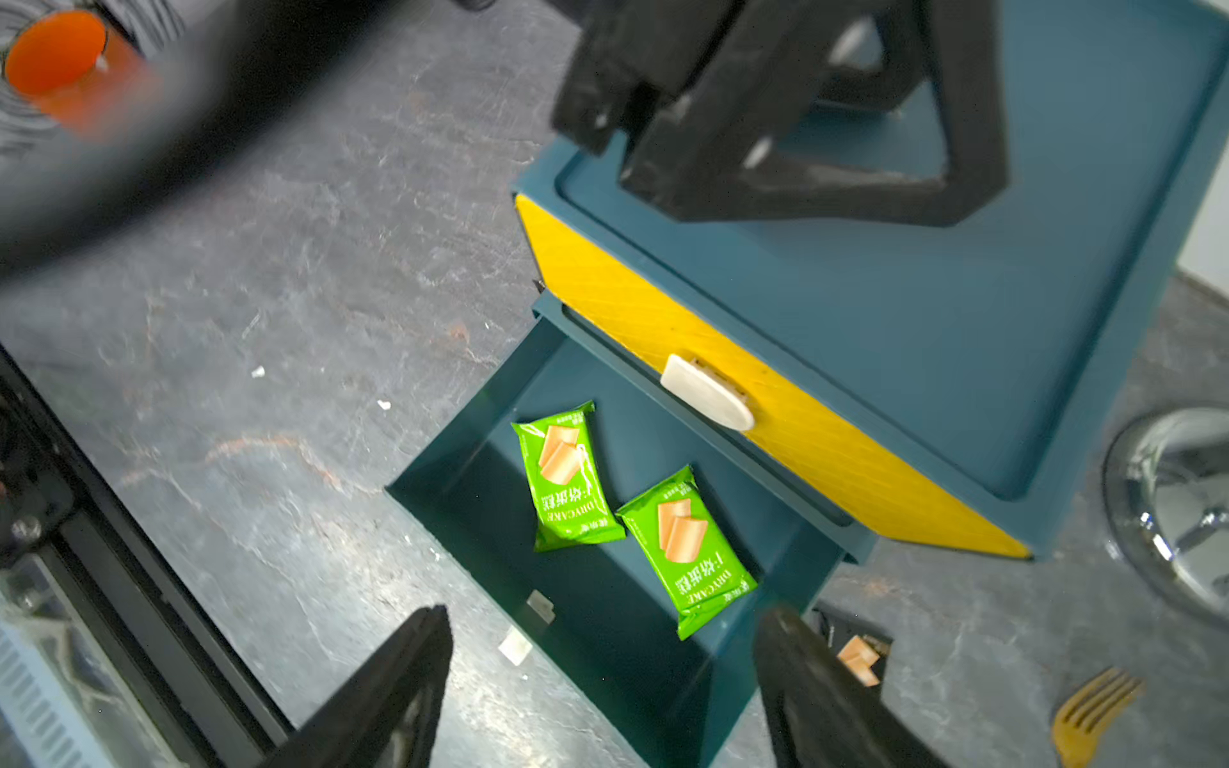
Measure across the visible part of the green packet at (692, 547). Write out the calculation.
Actual span ~ 5.0 cm
Edges: (655, 569), (721, 532)
Span in the image = sqrt((721 - 655)**2 + (569 - 532)**2) = 76 px
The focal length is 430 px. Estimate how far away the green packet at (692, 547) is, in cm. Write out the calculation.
Distance from the camera = focal length * actual span / span in the image = 430 * 5.0 / 76 = 28.3 cm
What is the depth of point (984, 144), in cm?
9.5
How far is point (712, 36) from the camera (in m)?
0.076
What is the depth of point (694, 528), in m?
0.289
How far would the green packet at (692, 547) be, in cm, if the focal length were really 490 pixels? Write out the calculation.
Distance from the camera = focal length * actual span / span in the image = 490 * 5.0 / 76 = 32.2 cm
